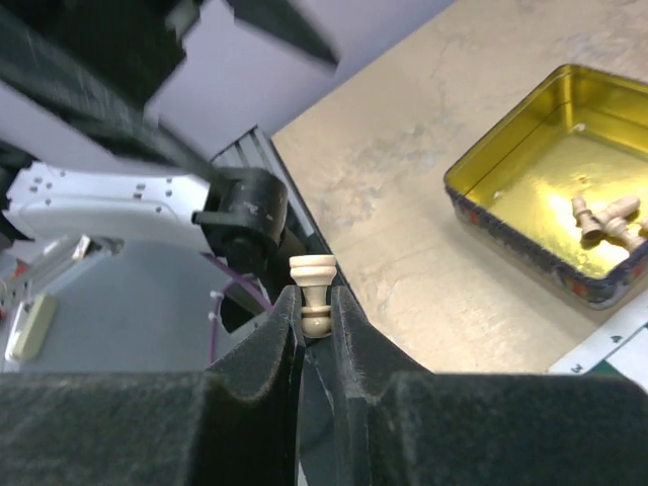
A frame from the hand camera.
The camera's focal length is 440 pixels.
Input: In the actual world, point (x=560, y=110) is how far from point (x=248, y=425)? Use centimetres.
Output: About 50.2 cm.
Input: Which one is less deep in the scene, point (x=322, y=89) or point (x=560, y=110)?
Output: Point (x=560, y=110).
Input: Taking point (x=248, y=425) as the closer one, how much farther is point (x=481, y=175)? Use centimetres.
Output: About 40.7 cm.
Input: From where this photo was taken, how far away is point (x=411, y=232)? Use centimetres.
Output: About 46.8 cm.
